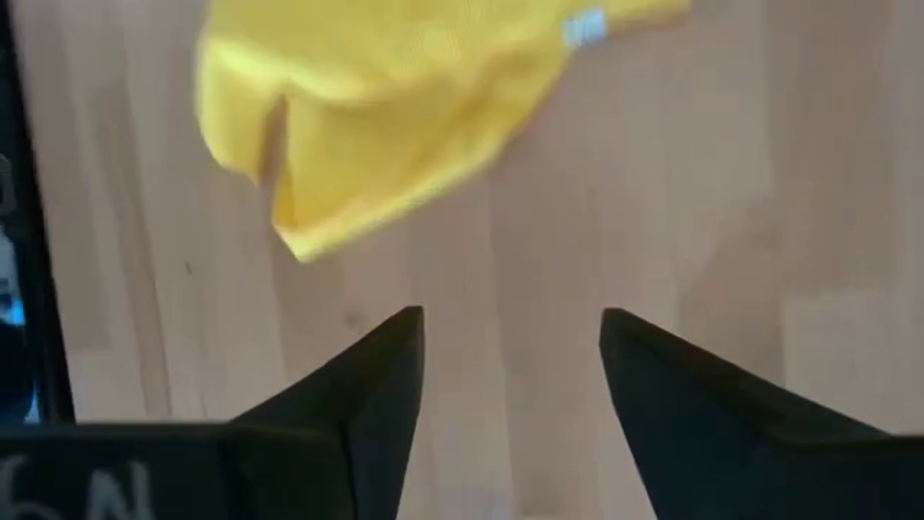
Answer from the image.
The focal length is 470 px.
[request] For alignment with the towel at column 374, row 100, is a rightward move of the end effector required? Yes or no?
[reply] No
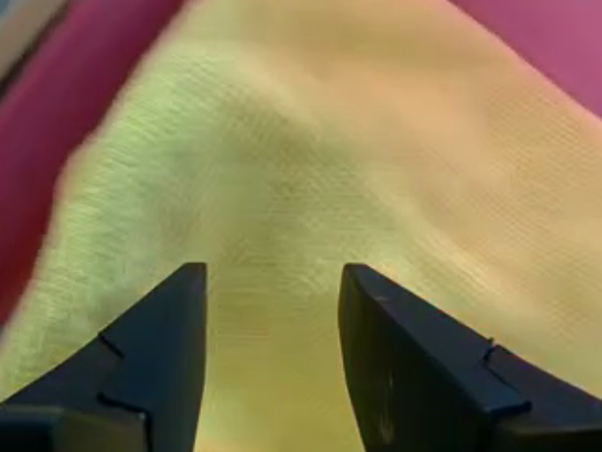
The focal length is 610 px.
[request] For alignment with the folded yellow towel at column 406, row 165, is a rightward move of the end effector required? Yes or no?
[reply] Yes
